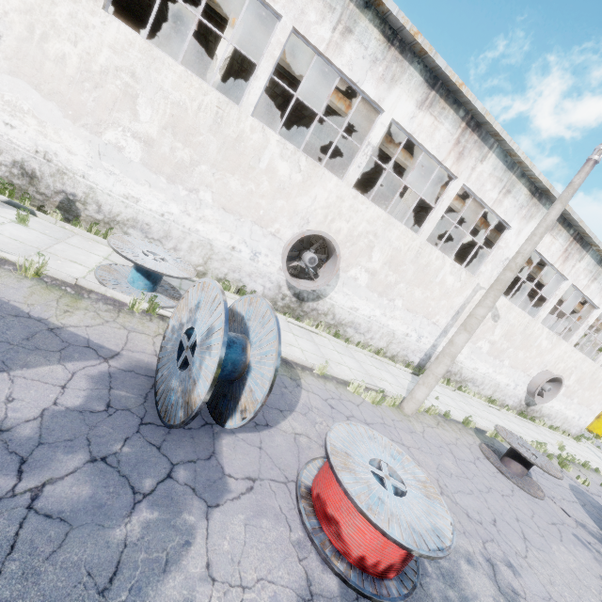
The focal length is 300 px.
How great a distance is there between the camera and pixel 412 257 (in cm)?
1273

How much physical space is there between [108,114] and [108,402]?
8.12m

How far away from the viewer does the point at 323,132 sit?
2236 cm

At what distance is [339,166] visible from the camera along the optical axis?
93.4 ft

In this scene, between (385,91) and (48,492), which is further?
(385,91)

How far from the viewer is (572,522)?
8727mm

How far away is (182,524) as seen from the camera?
3215 mm

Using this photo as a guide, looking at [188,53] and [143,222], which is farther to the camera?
[188,53]

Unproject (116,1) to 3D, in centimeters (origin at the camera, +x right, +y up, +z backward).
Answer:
(-1243, 2014, -2023)

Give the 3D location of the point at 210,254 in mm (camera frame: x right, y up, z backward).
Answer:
(-3133, 1607, -10391)

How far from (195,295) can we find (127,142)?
6.88 meters

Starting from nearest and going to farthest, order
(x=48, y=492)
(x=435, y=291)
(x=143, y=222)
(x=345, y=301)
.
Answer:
1. (x=48, y=492)
2. (x=143, y=222)
3. (x=345, y=301)
4. (x=435, y=291)

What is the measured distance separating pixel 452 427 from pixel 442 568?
22.6ft

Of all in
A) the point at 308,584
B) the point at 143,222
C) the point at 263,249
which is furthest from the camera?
the point at 263,249

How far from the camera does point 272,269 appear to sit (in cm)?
1122

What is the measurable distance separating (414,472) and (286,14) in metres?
11.6

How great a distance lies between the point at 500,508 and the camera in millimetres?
7230

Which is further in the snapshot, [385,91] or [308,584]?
[385,91]

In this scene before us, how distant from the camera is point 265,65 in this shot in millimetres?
8773

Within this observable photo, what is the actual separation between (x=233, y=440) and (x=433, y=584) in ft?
11.3

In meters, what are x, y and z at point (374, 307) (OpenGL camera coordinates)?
(3.23, -0.27, -13.18)

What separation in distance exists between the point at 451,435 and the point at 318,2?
13.7m

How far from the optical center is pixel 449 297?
14.2m
